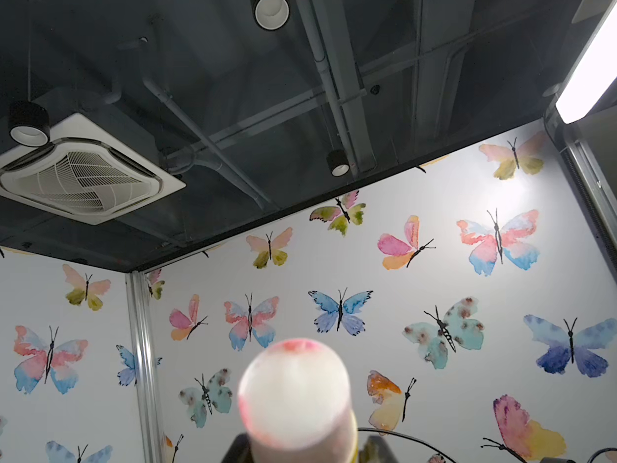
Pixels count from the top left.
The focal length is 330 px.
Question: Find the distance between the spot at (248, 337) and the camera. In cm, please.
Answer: approx. 74.0 cm

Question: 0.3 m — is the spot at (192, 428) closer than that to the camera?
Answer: nope

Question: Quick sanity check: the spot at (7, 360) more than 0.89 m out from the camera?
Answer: nope

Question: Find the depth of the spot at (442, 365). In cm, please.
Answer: approx. 62.6 cm

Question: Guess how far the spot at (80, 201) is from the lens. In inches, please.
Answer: approx. 84.0 in

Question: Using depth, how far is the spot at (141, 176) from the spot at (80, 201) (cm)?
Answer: approx. 43.6 cm

